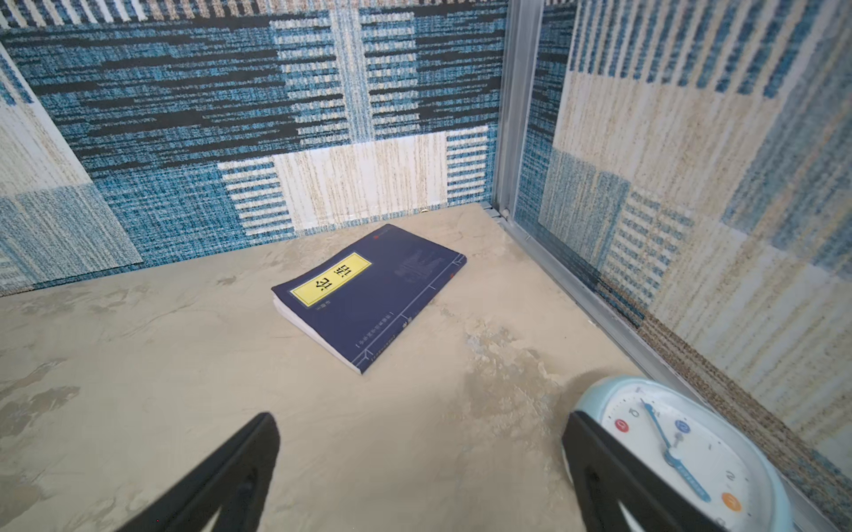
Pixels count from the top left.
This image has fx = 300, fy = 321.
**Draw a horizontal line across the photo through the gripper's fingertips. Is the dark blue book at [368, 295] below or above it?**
above

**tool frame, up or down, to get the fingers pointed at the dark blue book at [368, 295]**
down

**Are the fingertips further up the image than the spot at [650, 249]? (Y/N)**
N

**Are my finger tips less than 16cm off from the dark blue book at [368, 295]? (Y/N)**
N

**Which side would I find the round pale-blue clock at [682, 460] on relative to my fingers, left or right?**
right

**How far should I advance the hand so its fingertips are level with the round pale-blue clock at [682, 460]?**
roughly 45mm

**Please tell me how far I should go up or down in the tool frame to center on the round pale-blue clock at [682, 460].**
down by 83mm

